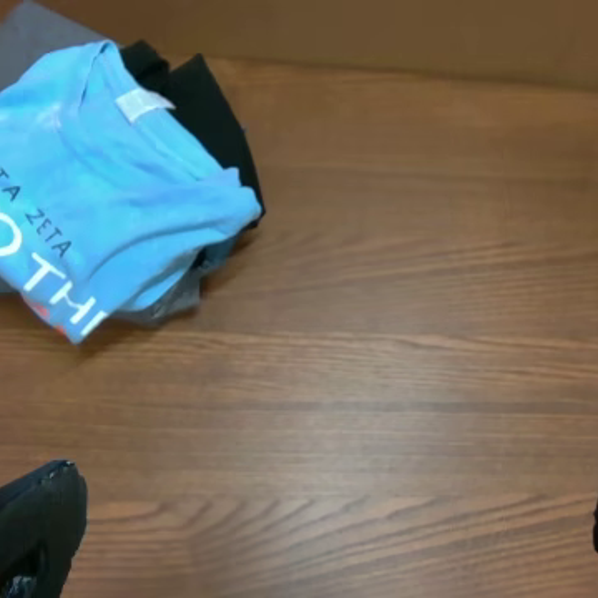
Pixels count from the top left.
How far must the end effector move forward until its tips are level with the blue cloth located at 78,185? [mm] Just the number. 369
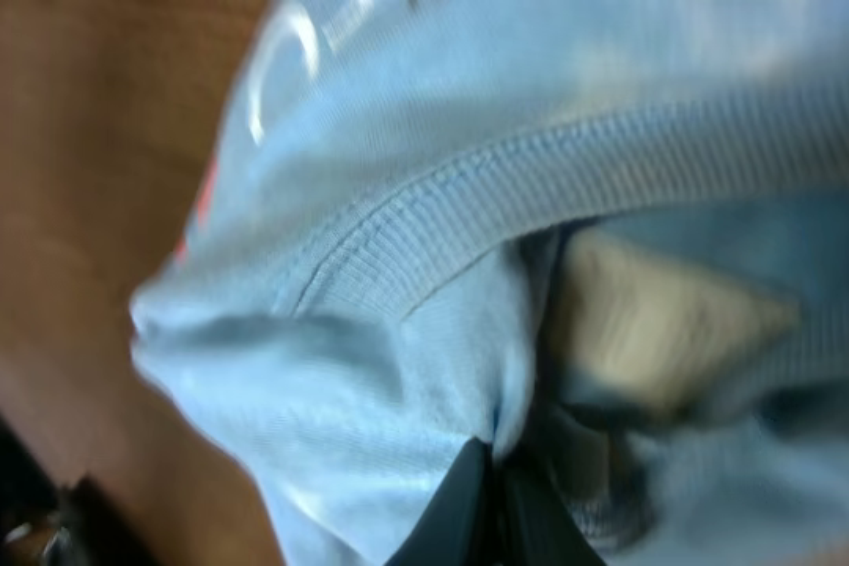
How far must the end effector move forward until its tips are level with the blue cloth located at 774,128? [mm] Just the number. 24
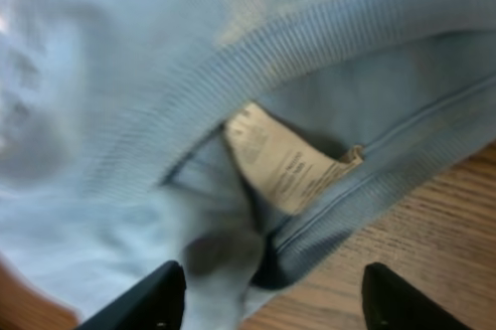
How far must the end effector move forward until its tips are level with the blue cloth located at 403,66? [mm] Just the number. 33
